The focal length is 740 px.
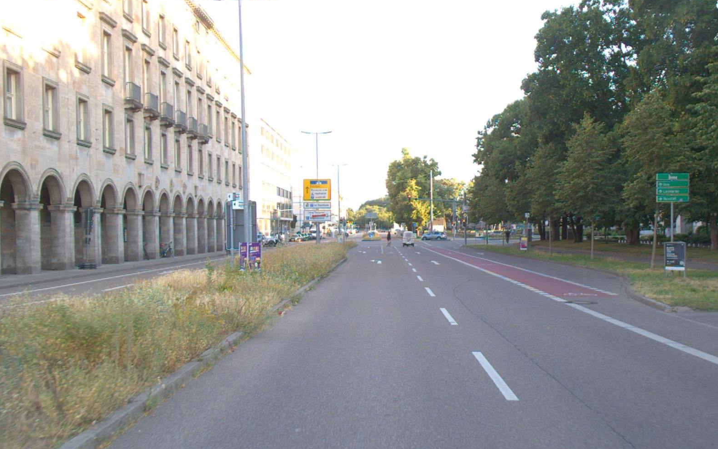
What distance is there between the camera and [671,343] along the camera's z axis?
10.8 meters

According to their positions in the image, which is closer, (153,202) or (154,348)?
(154,348)

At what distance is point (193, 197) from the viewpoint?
206 ft

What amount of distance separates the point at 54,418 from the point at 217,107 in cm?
6856

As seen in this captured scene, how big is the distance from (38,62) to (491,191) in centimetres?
4274

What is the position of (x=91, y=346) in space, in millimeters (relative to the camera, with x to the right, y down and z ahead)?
(-2378, 1033, 6644)

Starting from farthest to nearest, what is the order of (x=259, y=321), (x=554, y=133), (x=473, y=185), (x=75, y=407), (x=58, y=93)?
1. (x=473, y=185)
2. (x=554, y=133)
3. (x=58, y=93)
4. (x=259, y=321)
5. (x=75, y=407)

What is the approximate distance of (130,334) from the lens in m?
6.37

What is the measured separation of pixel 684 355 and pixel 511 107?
229 feet

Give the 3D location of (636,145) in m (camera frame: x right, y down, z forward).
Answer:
(11.35, -3.10, 29.74)

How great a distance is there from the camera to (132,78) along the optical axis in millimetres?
48005

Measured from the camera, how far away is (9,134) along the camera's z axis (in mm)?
32162

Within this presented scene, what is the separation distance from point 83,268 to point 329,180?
1963 cm

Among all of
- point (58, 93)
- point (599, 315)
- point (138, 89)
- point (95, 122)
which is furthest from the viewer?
point (138, 89)

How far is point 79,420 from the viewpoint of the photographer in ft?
17.9

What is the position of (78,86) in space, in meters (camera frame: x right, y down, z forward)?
(-14.69, -6.89, 39.42)

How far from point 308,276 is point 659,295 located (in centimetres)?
1104

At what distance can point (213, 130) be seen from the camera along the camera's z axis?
232 feet

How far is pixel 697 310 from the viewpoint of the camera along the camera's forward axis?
52.0 feet

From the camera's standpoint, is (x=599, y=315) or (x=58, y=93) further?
(x=58, y=93)

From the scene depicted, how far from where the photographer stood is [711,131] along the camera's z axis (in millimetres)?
20925

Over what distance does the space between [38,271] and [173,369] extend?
29823mm
